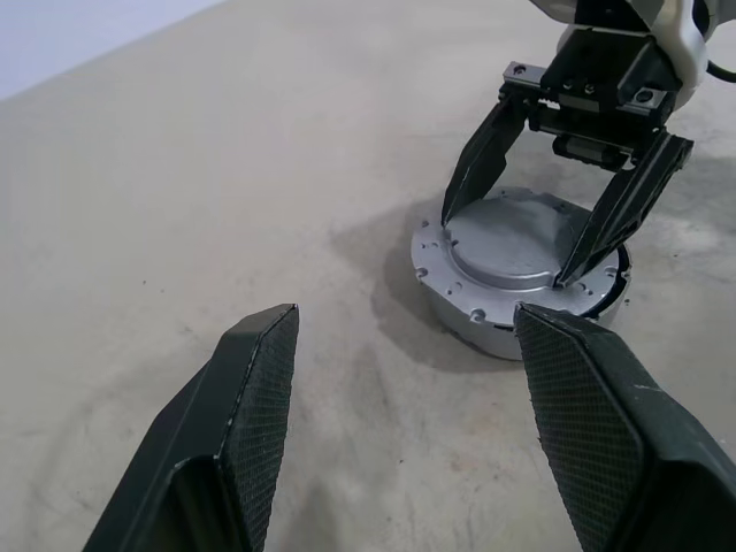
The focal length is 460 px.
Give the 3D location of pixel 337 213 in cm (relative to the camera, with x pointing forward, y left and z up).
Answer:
(29.2, 2.0, 4.1)

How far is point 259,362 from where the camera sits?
74 mm

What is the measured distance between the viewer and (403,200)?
0.958ft

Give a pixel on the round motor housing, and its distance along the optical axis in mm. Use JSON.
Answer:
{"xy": [470, 327], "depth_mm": 200}

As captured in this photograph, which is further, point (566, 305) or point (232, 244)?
point (232, 244)

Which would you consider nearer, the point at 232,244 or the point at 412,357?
the point at 412,357

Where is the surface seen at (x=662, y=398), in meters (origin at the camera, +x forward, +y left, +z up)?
(0.064, -0.042, -0.017)

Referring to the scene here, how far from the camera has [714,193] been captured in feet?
0.856

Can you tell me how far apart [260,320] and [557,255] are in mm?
158

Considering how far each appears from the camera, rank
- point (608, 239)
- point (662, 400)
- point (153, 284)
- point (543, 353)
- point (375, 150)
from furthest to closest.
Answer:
point (375, 150)
point (153, 284)
point (608, 239)
point (543, 353)
point (662, 400)

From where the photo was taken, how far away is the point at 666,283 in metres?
0.221

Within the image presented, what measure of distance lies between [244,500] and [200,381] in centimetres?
1.9

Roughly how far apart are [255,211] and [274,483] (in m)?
0.247

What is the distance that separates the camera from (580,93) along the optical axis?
192 mm

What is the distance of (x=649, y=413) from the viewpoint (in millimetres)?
61

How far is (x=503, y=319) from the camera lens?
19.2 cm

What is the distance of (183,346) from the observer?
0.233 m

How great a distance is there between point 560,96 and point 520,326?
13.9 centimetres
